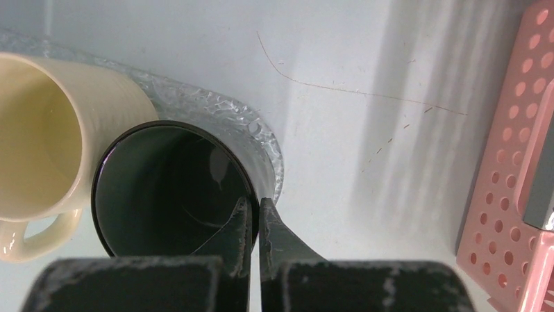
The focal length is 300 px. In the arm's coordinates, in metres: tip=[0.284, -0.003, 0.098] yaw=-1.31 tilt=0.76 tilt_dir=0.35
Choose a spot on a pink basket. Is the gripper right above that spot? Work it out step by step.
Pink basket: pixel (505, 250)
Spot straight below the gripper: (268, 181)
Gap right in the picture ≈ 0.142 m
Gap up in the picture ≈ -0.034 m
Picture right, in the arm's axes = (cos(yaw), sin(yaw)) = (cos(-1.31), sin(-1.31)) = (0.258, -0.966)
Picture up, in the arm's axes = (-sin(yaw), cos(yaw)) = (0.966, 0.258)
Move = gap right × picture right + gap up × picture up = 0.142 × (0.258, -0.966) + (-0.034) × (0.966, 0.258) = (0.004, -0.146) m
Goal = tip + move = (0.284, -0.003) + (0.004, -0.146) = (0.288, -0.149) m
Length of the move = √(0.004² + (-0.146)²) = 0.146 m
Lined up (within 0.02 m)? 0.146 ≥ 0.02, so no
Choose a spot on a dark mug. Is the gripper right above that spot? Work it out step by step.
Dark mug: pixel (176, 173)
Spot straight below the gripper: (268, 181)
Gap right in the picture ≈ -0.064 m
Gap up in the picture ≈ 0.008 m
Picture right, in the arm's axes = (cos(yaw), sin(yaw)) = (cos(-1.31), sin(-1.31)) = (0.258, -0.966)
Picture up, in the arm's axes = (-sin(yaw), cos(yaw)) = (0.966, 0.258)
Move = gap right × picture right + gap up × picture up = -0.064 × (0.258, -0.966) + 0.008 × (0.966, 0.258) = (-0.009, 0.064) m
Goal = tip + move = (0.284, -0.003) + (-0.009, 0.064) = (0.275, 0.061) m
Length of the move = √((-0.009)² + 0.064²) = 0.065 m
Lined up (within 0.02 m)? 0.065 ≥ 0.02, so no
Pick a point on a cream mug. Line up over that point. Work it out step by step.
Cream mug: pixel (52, 108)
Spot straight below the gripper: (268, 181)
Gap right in the picture ≈ -0.167 m
Gap up in the picture ≈ 0.057 m
Picture right, in the arm's axes = (cos(yaw), sin(yaw)) = (cos(-1.31), sin(-1.31)) = (0.258, -0.966)
Picture up, in the arm's axes = (-sin(yaw), cos(yaw)) = (0.966, 0.258)
Move = gap right × picture right + gap up × picture up = -0.167 × (0.258, -0.966) + 0.057 × (0.966, 0.258) = (0.012, 0.176) m
Goal = tip + move = (0.284, -0.003) + (0.012, 0.176) = (0.296, 0.173) m
Length of the move = √(0.012² + 0.176²) = 0.176 m
Lined up before the move (within 0.02 m)? 0.176 ≥ 0.02, so no
